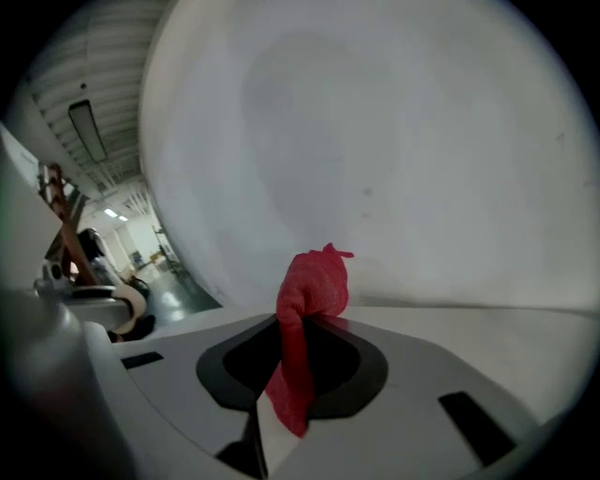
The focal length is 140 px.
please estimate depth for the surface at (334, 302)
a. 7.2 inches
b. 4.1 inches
b.
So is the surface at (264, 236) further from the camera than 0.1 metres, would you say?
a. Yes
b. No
a.
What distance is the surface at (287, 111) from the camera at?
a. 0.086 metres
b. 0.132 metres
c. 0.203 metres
b.
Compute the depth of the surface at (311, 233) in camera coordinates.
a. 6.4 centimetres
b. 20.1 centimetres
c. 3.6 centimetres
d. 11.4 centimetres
b.
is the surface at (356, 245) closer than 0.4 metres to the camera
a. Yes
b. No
a.
